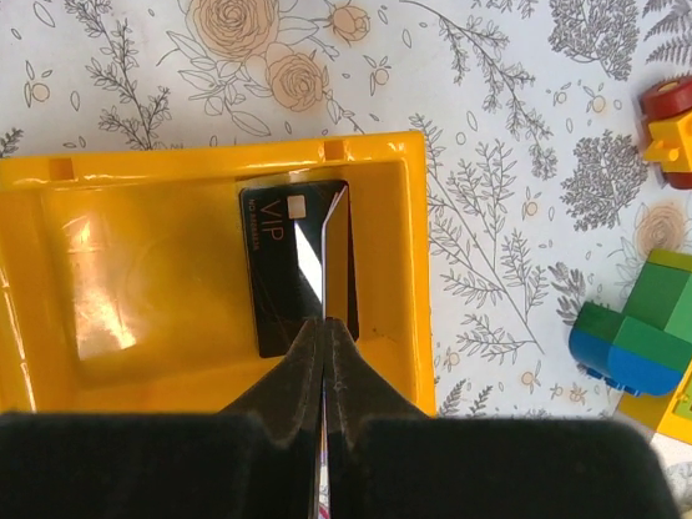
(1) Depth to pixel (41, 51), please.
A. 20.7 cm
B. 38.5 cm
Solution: A
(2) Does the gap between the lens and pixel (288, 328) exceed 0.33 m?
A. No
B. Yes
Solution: A
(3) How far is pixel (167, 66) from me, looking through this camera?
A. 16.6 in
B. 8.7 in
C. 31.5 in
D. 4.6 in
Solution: B
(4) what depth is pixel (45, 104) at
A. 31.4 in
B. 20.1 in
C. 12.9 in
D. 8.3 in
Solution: D
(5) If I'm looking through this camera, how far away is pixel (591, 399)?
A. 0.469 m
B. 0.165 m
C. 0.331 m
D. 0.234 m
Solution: C
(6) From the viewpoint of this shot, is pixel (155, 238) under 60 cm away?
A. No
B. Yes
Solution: B
